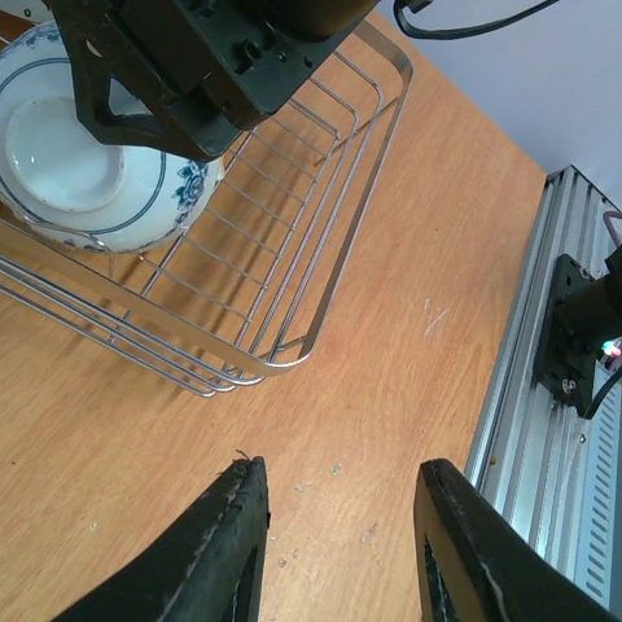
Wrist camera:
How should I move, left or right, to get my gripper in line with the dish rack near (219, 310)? Left.
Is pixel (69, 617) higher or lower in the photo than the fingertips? Lower.
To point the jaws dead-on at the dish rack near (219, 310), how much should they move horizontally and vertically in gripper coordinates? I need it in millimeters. 85 millimeters to the left, 81 millimeters down.
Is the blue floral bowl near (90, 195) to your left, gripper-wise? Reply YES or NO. YES.
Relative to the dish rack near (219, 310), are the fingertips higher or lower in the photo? Lower.
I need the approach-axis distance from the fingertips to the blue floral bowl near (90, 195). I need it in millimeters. 155 millimeters.
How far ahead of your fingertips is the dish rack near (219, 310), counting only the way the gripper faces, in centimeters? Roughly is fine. 24 centimeters.
